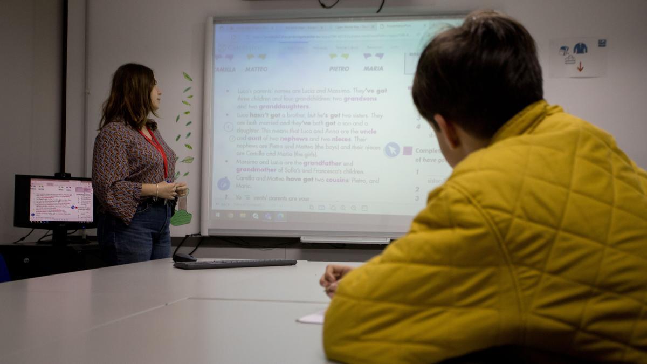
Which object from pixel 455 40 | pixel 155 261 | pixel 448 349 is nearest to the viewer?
pixel 448 349

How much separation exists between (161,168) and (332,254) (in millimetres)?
1367

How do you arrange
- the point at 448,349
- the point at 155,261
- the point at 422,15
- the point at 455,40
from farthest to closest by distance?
the point at 422,15 → the point at 155,261 → the point at 455,40 → the point at 448,349

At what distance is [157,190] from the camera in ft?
7.07

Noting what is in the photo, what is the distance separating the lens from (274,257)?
3199 mm

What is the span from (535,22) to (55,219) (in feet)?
10.9

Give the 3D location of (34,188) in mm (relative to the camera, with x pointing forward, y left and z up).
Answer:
(2928, 1792, -40)

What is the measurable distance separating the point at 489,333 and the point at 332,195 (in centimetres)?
258

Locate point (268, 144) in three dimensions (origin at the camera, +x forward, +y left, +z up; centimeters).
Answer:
(320, 37, 25)

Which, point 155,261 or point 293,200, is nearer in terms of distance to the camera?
point 155,261

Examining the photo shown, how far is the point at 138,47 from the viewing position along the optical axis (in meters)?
3.39

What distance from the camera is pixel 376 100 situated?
3.12 meters

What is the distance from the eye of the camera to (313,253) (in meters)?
3.22

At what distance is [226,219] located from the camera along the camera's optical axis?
3232 millimetres

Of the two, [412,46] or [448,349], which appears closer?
[448,349]

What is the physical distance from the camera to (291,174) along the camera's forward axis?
3.18 m

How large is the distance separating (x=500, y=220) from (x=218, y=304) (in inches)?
27.8

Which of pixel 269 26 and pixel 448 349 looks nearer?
pixel 448 349

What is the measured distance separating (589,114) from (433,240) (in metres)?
2.96

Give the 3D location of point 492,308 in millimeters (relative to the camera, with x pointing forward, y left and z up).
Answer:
(573, -205, -154)

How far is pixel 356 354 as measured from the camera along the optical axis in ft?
2.07

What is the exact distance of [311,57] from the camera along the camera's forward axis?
125 inches

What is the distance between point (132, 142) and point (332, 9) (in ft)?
5.41
